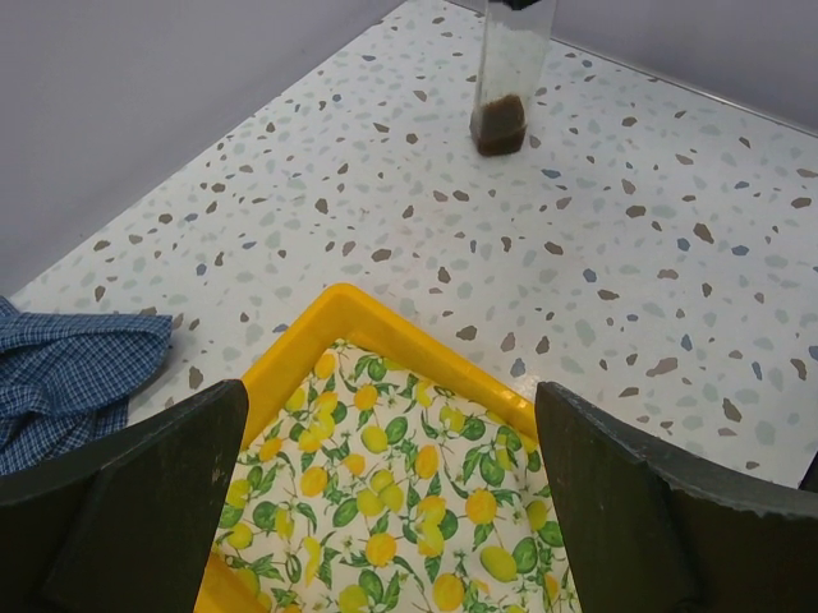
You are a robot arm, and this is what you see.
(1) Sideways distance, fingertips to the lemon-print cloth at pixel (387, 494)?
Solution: Left by 1.3 centimeters
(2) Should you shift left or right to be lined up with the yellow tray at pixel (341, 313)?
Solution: Left
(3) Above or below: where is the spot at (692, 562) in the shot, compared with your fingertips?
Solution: Below
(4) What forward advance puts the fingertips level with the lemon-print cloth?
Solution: 6.2 centimeters
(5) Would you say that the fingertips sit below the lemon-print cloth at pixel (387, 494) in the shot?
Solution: No
